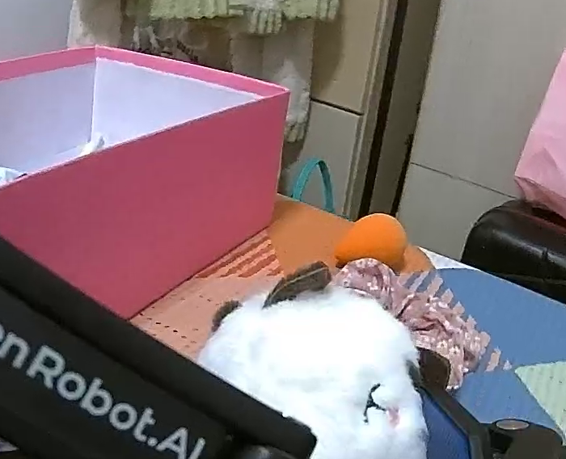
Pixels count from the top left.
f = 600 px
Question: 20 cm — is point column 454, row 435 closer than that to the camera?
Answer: Yep.

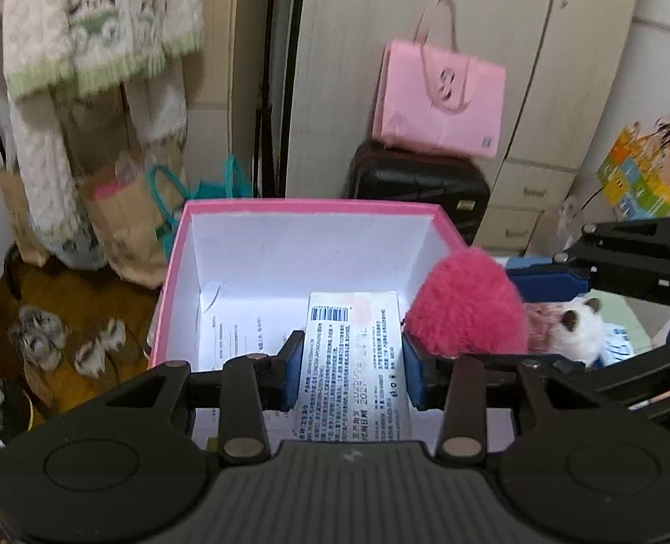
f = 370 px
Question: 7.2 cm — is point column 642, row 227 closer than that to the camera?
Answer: Nope.

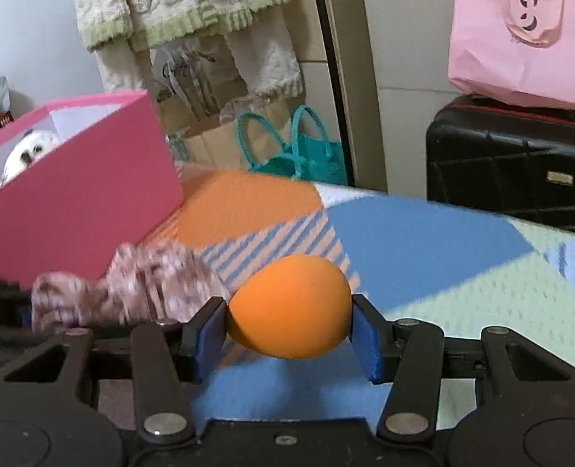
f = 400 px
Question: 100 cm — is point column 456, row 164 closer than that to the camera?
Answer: Yep.

